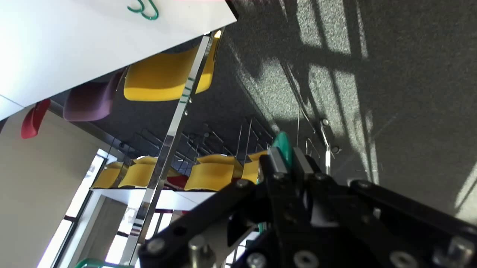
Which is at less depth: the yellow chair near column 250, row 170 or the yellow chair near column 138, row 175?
the yellow chair near column 250, row 170
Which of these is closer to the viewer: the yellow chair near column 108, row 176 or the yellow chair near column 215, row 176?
the yellow chair near column 215, row 176
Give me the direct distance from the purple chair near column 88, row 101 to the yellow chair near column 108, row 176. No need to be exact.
roughly 217cm
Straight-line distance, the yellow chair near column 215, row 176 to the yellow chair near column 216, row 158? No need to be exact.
roughly 20cm
